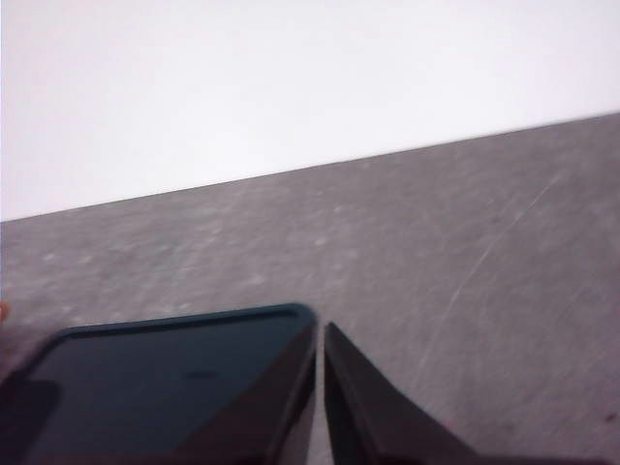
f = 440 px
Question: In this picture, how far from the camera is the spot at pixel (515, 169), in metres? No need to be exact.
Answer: Roughly 0.56 m from the viewpoint.

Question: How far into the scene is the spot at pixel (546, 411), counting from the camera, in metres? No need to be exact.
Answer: Approximately 0.25 m.

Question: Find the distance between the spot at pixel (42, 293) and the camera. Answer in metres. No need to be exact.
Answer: The depth is 0.53 m.

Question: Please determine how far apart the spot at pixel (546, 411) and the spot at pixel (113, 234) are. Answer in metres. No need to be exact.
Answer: Best guess: 0.60 m.

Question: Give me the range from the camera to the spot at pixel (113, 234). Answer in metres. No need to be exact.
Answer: Its depth is about 0.65 m.

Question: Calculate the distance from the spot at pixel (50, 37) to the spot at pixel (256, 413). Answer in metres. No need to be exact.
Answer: Roughly 0.80 m in a straight line.

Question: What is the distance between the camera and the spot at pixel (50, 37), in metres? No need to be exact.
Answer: The camera is 0.68 m from the spot at pixel (50, 37).

